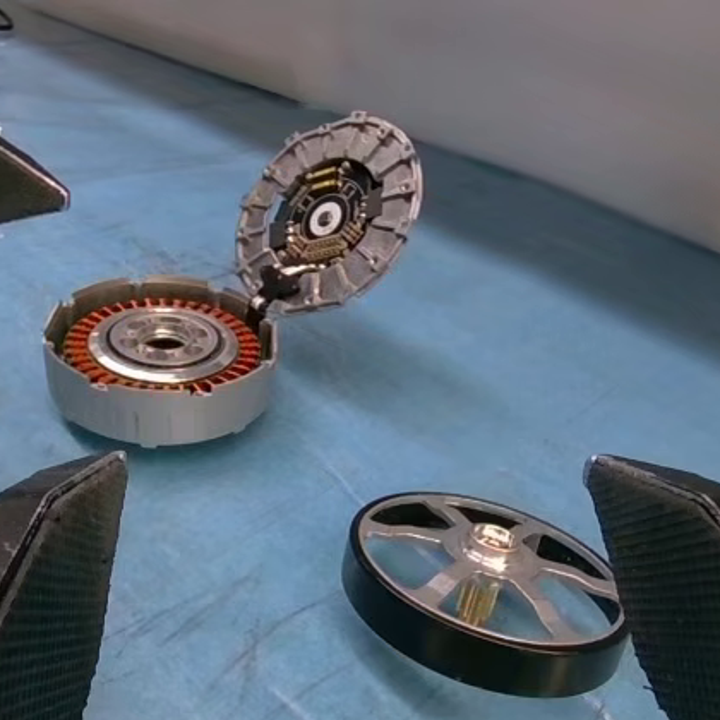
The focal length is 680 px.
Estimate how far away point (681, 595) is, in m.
0.08
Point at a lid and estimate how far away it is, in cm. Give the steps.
Position in the image: (330, 213)
Edges: (262, 301), (398, 128)
Size in the image = √((398 − 262)² + (301 − 128)²) = 220 px
Actual size ≈ 9.1 cm
Distance from the camera = focal length × actual size / size in the image = 680 × 9.1 / 220 = 28.1 cm
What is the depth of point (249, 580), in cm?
21.7
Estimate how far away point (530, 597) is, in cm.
18.7
